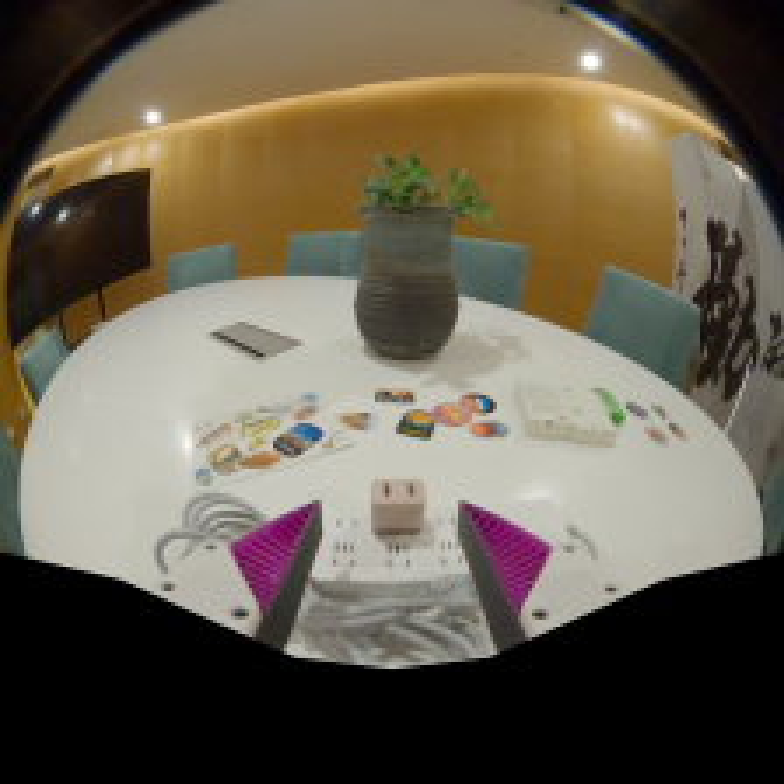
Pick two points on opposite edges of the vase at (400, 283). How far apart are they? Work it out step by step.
Actual size ~ 16.6 cm
Edges: (358, 283), (453, 283)
Size in the image = 453 - 358 = 95 px
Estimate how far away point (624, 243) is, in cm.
154.0
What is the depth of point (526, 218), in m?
2.000
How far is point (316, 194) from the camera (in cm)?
248.3
